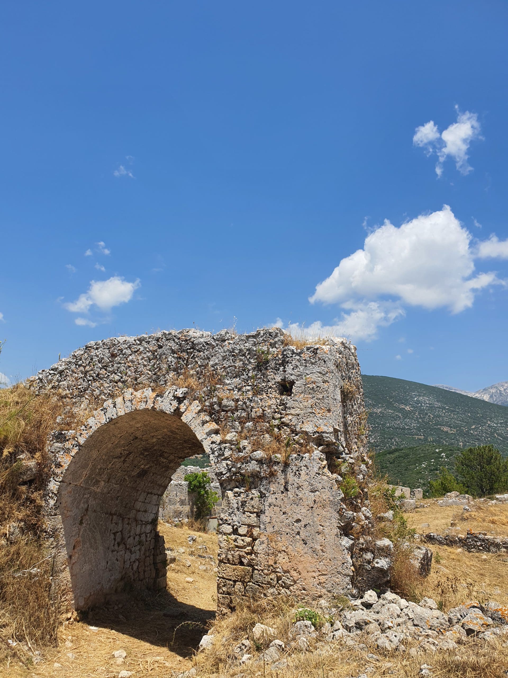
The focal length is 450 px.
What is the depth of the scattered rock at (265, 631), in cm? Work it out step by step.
Edges: (252, 632), (276, 632)
Actual span ≈ 28.3 cm
Apparent span = 276 - 252 = 24 px
Depth = focal length × actual span / apparent span = 450 × 28.3 / 24 = 530.6 cm
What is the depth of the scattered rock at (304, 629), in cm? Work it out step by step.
Edges: (290, 631), (315, 629)
Actual span ≈ 28.3 cm
Apparent span = √((315 - 290)² + (631 - 629)²) = 25 px
Depth = focal length × actual span / apparent span = 450 × 28.3 / 25 = 509.4 cm
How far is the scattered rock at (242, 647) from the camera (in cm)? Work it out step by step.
Edges: (233, 654), (250, 643)
Actual span ≈ 24.6 cm
Apparent span = √((250 - 233)² + (654 - 643)²) = 20 px
Depth = focal length × actual span / apparent span = 450 × 24.6 / 20 = 553.5 cm
